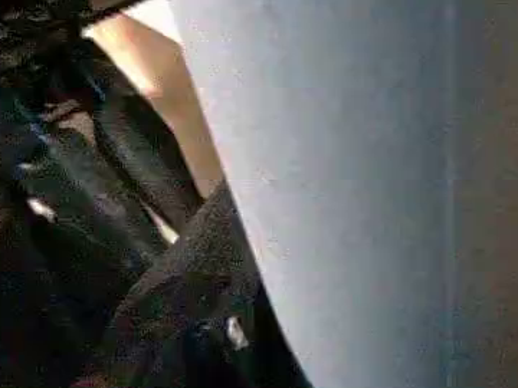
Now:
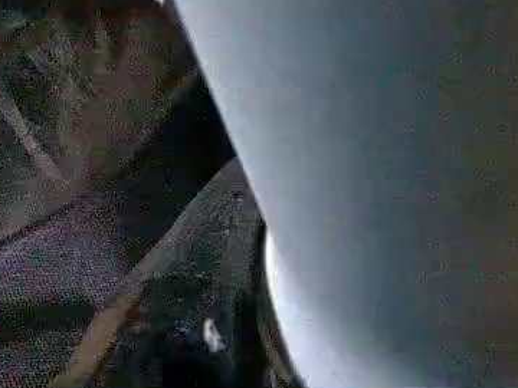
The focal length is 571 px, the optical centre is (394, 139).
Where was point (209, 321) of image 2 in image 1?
on the gripper
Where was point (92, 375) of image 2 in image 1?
on the gripper
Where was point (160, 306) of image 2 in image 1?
on the gripper
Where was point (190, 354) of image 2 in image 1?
on the gripper
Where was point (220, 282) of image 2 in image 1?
on the gripper
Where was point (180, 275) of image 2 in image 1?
on the gripper
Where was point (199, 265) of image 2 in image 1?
on the gripper
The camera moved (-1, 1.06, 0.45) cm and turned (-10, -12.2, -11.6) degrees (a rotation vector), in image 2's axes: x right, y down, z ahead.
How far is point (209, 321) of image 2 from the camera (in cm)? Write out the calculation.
In image 1: it moves with the camera, so can't triangulate
Estimated depth ≈ 7.1 cm
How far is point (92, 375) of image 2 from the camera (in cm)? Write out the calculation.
In image 1: it moves with the camera, so can't triangulate
Estimated depth ≈ 6.2 cm
